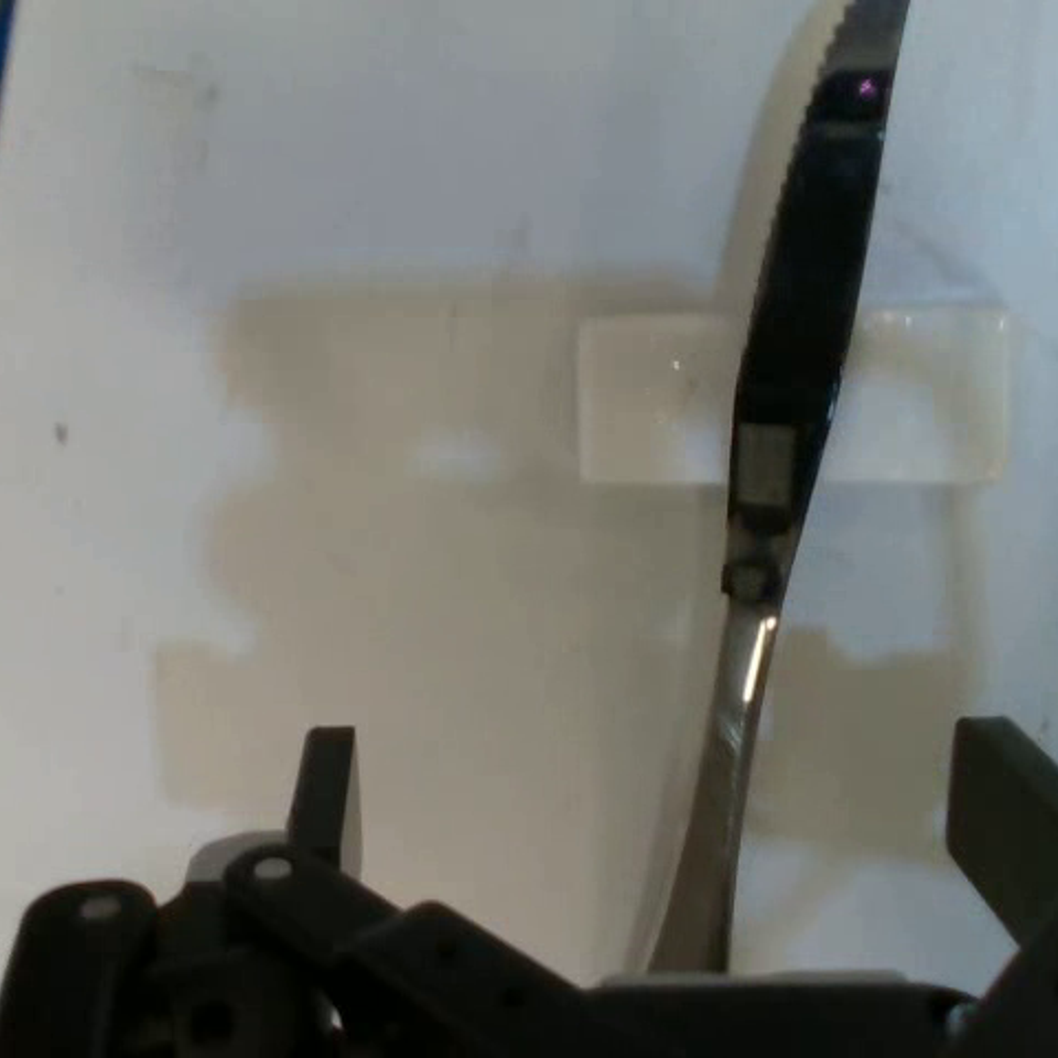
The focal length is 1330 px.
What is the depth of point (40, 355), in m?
0.290
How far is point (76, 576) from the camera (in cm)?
29.7
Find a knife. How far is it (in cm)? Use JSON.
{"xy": [792, 333], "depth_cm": 23.0}
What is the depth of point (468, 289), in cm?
26.5
